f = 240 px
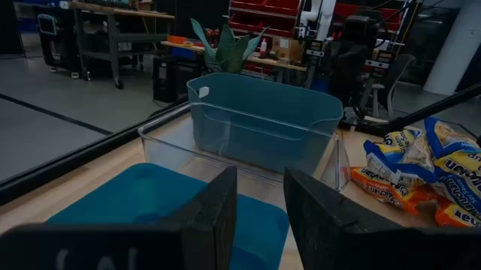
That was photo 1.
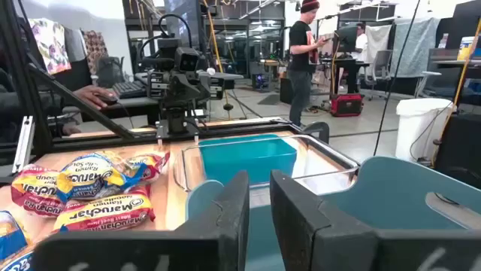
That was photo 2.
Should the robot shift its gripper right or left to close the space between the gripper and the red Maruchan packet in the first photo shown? right
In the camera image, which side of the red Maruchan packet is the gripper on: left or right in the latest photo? right
